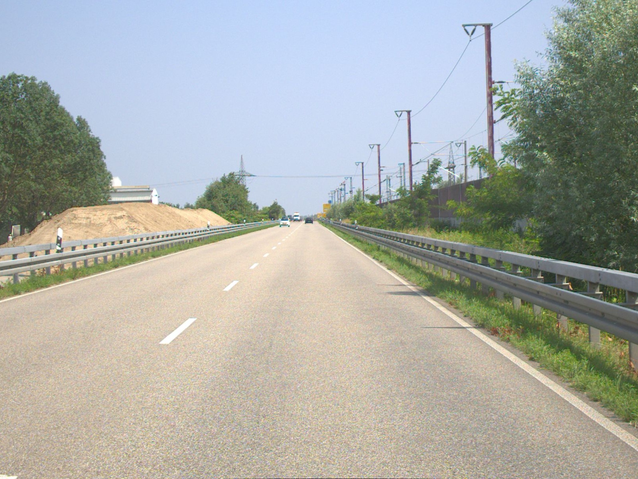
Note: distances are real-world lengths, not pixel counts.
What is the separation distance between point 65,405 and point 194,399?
104 centimetres

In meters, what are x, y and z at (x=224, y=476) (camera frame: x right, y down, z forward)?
(-0.55, 1.35, 7.88)

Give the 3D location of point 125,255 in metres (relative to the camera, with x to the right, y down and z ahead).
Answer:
(-5.96, 0.50, 42.10)

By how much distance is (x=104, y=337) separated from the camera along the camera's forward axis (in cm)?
1669

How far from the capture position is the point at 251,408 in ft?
34.9

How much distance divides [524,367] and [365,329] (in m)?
4.55

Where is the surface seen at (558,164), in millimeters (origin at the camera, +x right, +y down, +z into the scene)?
(4284, -1327, 24389)

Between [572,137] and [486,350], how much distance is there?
10.9 m

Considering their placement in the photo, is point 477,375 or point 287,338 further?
point 287,338

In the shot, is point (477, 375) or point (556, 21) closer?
point (477, 375)

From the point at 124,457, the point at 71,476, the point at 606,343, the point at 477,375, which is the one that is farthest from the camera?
the point at 606,343

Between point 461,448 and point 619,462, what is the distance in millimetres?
1059

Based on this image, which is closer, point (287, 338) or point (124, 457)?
point (124, 457)

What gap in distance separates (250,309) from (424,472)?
1333 centimetres

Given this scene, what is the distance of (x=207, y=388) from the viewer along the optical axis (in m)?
11.8

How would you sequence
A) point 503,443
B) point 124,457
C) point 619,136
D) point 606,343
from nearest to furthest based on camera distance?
1. point 124,457
2. point 503,443
3. point 606,343
4. point 619,136

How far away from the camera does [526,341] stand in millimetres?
15588

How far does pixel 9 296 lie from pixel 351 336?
10344mm

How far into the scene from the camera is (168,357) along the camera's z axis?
14.4 meters

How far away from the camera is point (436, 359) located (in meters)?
14.2

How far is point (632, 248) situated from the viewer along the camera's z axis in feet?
81.2

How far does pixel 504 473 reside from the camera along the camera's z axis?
26.4 ft

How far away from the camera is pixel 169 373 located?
42.7 feet
